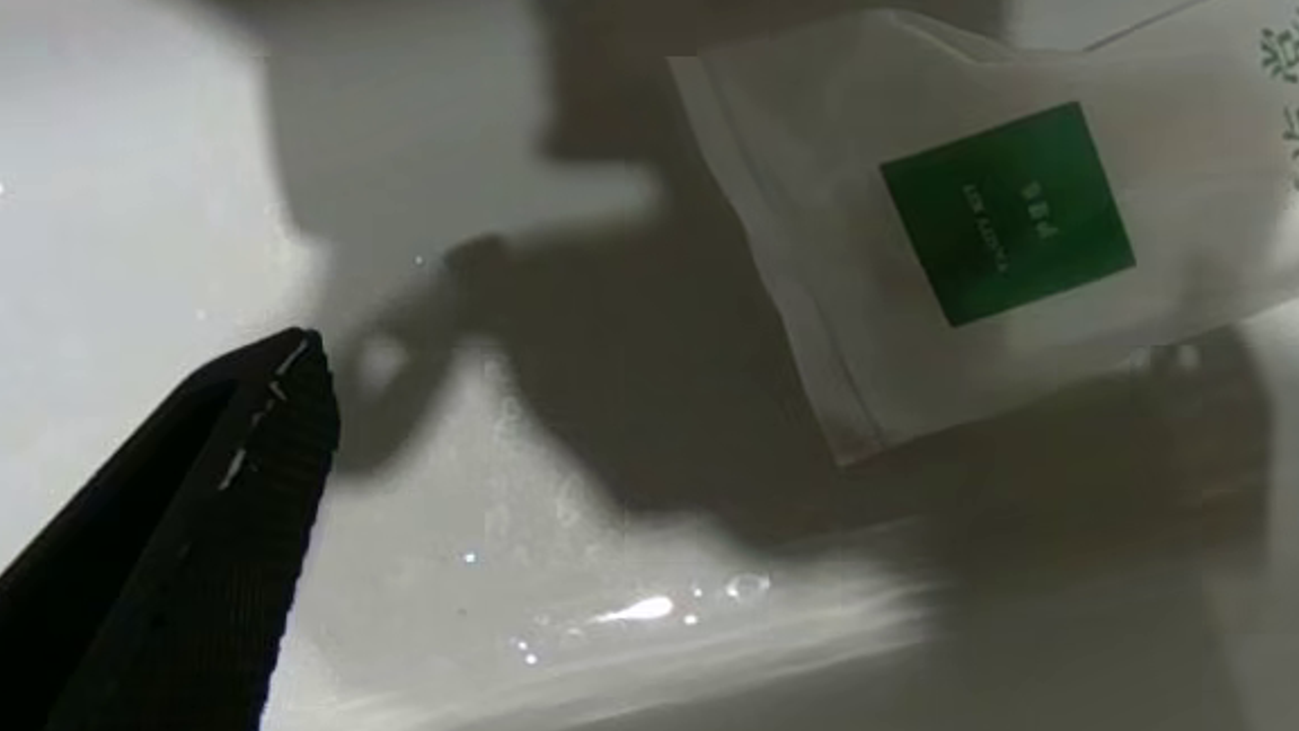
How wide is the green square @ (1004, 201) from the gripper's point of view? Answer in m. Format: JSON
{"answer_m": 0.03}
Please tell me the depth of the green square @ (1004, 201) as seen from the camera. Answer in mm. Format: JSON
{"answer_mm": 201}
